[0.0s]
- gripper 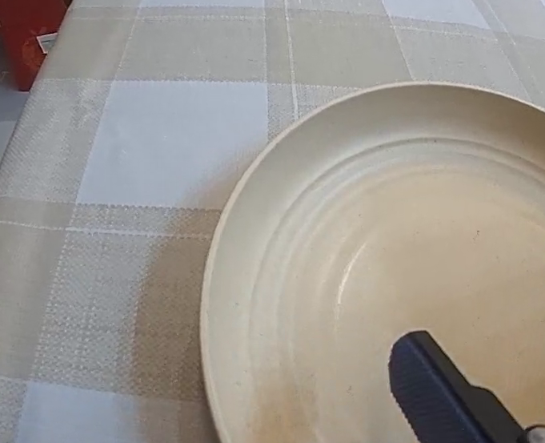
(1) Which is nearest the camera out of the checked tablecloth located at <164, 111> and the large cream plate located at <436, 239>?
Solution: the large cream plate
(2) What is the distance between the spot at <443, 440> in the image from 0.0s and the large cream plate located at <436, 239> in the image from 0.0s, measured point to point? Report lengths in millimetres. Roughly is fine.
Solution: about 105 millimetres
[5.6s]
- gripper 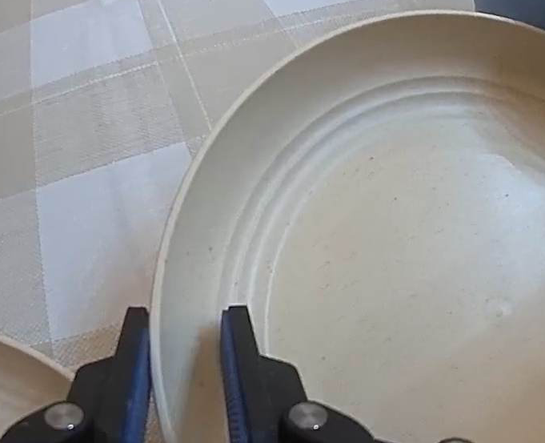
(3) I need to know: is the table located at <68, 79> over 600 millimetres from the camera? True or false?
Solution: false
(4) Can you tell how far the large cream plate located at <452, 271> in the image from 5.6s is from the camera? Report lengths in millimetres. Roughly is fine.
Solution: about 155 millimetres
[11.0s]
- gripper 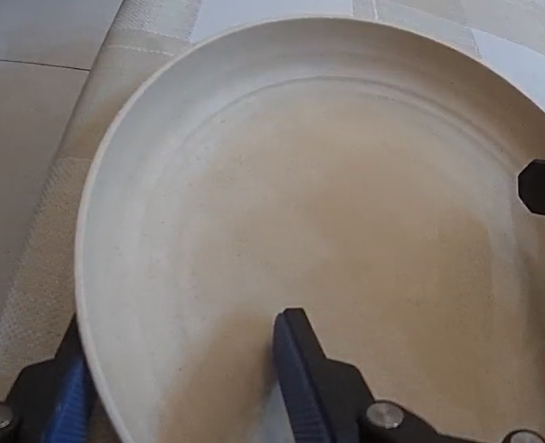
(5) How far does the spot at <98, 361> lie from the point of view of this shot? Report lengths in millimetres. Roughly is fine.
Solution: about 96 millimetres
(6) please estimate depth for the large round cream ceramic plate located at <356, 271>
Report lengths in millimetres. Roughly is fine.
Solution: about 153 millimetres
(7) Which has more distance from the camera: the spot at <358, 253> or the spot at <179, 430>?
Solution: the spot at <358, 253>
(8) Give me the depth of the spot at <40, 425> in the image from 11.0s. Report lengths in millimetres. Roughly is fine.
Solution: about 73 millimetres
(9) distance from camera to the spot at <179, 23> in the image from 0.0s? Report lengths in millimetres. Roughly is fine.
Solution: about 257 millimetres
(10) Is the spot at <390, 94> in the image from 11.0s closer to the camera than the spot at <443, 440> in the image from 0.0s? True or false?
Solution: false
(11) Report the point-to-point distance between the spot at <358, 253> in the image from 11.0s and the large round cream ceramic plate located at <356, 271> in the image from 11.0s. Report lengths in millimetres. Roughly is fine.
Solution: about 7 millimetres
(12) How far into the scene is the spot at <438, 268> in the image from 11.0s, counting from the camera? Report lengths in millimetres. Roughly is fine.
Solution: about 161 millimetres
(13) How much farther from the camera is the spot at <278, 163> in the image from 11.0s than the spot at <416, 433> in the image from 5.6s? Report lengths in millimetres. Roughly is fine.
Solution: 36 millimetres
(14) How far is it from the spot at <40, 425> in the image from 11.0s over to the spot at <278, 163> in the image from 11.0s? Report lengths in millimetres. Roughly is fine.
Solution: about 115 millimetres
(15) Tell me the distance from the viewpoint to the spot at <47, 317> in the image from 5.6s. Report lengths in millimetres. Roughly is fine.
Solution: about 174 millimetres
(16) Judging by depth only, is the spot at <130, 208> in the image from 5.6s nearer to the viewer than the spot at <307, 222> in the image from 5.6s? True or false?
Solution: false
